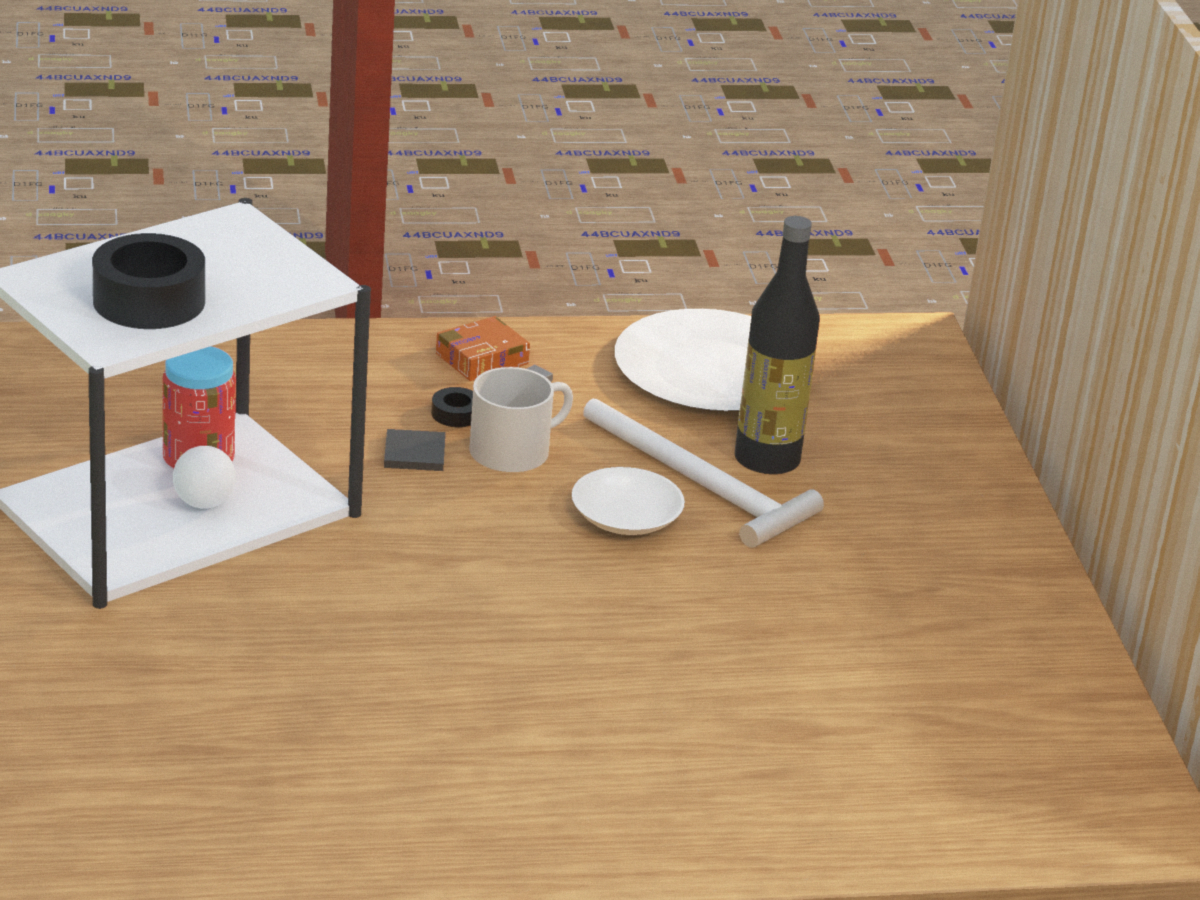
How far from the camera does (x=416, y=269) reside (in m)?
5.038

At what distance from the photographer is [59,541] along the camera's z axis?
303.1 centimetres

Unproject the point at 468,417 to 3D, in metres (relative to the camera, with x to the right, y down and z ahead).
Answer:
(-0.149, -0.037, 3.303)

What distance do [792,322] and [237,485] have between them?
62.9cm

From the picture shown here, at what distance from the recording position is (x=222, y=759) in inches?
109.02

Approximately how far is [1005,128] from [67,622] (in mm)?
1284

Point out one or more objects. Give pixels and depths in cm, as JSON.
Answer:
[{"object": "hammer", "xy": [711, 477], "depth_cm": 321.9}]

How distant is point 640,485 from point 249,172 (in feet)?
7.428

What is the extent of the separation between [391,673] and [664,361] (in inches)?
27.77

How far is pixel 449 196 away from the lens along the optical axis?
17.318ft

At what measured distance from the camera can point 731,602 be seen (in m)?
3.056

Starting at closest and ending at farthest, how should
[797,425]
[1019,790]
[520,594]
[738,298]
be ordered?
[1019,790] < [520,594] < [797,425] < [738,298]

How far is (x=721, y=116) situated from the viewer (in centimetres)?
565.2

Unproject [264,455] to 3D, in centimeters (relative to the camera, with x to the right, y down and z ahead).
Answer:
(-37.0, 0.6, 320.1)

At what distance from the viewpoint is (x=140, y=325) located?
2.885 meters

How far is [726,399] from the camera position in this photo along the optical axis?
3.391m

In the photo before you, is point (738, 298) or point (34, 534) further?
point (738, 298)

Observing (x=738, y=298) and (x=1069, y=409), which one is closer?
(x=1069, y=409)
